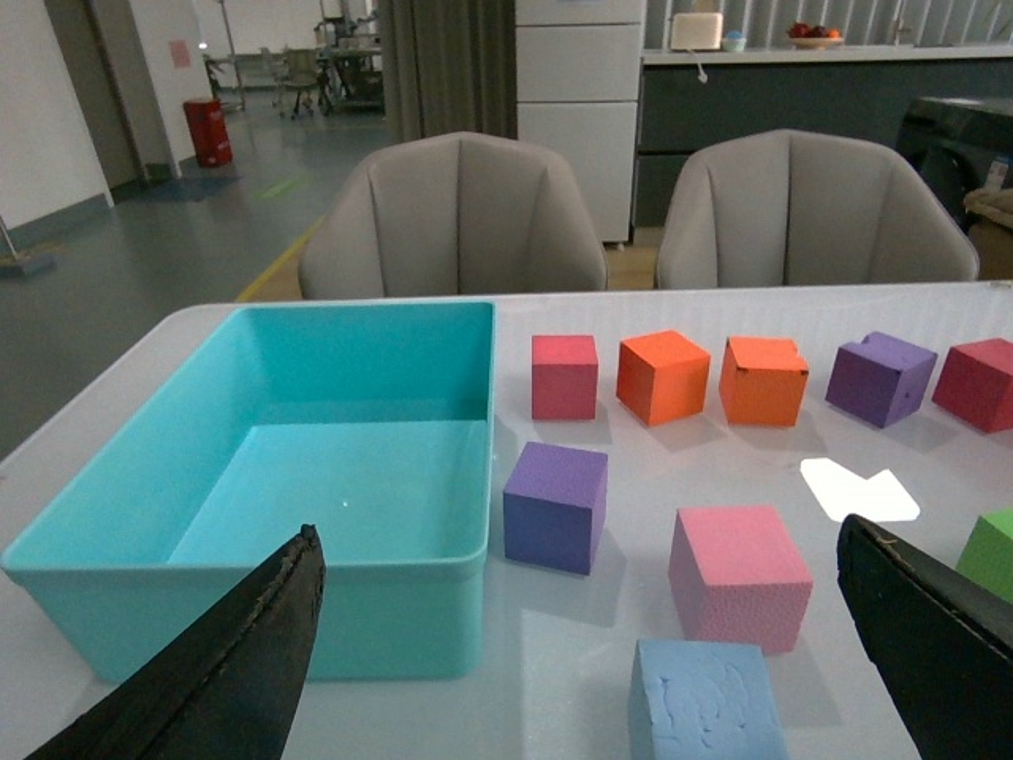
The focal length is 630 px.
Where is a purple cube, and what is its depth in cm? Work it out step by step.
Location: (554, 491)
Edge pixels: (544, 566), (563, 447)
Size in the image = √((563 - 544)² + (566 - 447)²) = 121 px
Actual size ≈ 8.1 cm
Depth = focal length × actual size / size in the image = 630 × 8.1 / 121 = 42.2 cm
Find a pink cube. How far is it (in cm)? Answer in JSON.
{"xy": [739, 578], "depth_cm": 33.4}
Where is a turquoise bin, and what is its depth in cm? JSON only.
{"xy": [336, 418], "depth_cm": 59.5}
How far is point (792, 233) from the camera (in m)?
1.04
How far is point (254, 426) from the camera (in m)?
0.58
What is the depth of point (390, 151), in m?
1.05
